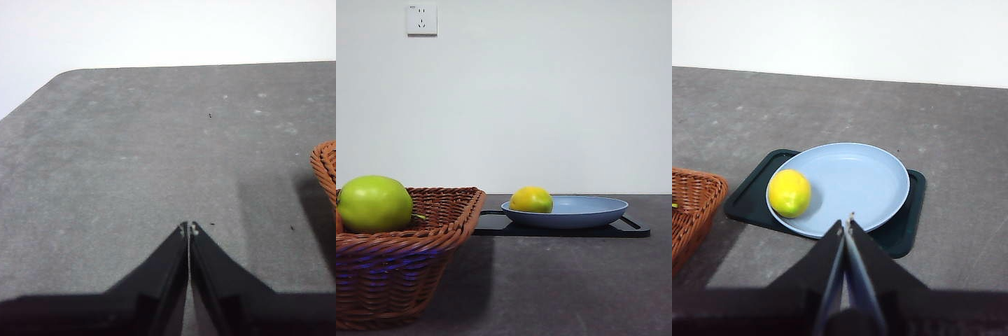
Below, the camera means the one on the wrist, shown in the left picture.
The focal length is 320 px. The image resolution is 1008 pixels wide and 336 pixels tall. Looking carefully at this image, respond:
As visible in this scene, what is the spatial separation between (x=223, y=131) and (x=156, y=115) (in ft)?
0.393

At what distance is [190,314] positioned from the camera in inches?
8.92

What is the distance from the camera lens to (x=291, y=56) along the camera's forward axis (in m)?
0.701

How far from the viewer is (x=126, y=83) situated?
660 mm

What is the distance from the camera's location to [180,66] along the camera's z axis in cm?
73.5

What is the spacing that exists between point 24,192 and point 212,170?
0.213 metres

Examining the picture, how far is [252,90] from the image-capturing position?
22.80 inches

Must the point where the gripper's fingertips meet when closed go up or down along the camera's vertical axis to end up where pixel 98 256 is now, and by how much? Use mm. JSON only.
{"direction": "down", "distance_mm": 49}

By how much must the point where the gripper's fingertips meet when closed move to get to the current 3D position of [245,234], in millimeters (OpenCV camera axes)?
(62, 33, 152)

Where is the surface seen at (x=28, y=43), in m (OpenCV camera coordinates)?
(-0.310, -0.277, 0.733)

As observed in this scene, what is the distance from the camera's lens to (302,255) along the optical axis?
0.259 m

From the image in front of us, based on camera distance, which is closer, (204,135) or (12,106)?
(204,135)

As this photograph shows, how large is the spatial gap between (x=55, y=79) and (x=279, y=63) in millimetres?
498

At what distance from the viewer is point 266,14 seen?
657 mm

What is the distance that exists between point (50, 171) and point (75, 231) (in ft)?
0.397

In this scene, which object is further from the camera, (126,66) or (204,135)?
(126,66)

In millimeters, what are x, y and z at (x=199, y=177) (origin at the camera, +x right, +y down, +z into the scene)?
(37, 11, 363)

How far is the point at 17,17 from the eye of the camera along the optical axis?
27.79 inches

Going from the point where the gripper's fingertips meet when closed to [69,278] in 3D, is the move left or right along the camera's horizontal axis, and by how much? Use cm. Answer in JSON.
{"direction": "left", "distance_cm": 8.7}

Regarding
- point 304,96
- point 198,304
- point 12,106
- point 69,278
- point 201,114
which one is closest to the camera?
point 198,304

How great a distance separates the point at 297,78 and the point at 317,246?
1.474 feet

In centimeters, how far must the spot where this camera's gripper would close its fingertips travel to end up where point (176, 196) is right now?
20.5

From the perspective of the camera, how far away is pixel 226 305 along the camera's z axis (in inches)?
2.56

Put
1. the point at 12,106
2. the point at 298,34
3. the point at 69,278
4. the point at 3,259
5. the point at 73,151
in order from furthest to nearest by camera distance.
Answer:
the point at 12,106 → the point at 298,34 → the point at 73,151 → the point at 3,259 → the point at 69,278

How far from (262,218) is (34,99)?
496 millimetres

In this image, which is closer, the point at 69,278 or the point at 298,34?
the point at 69,278

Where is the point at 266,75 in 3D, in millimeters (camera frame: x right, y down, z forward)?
(203, -189, 642)
